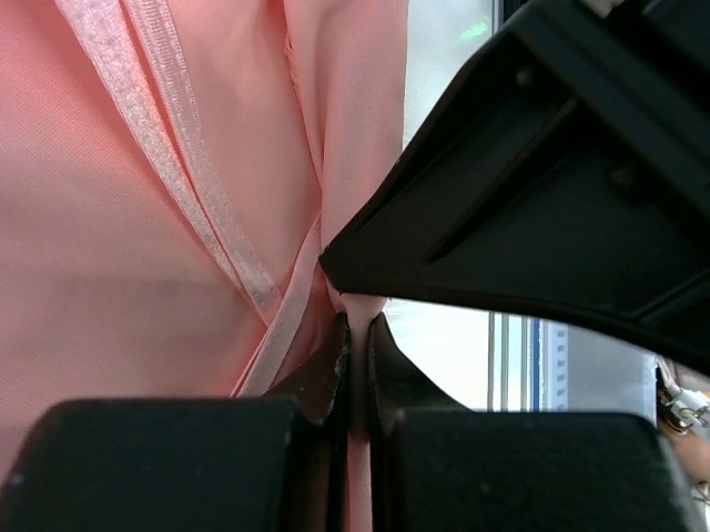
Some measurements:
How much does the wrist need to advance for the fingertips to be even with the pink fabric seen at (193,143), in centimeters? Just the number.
2.1
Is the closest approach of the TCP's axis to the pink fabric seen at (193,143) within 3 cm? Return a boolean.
false
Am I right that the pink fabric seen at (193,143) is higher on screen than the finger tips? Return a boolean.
true
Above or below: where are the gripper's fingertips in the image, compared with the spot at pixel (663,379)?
above
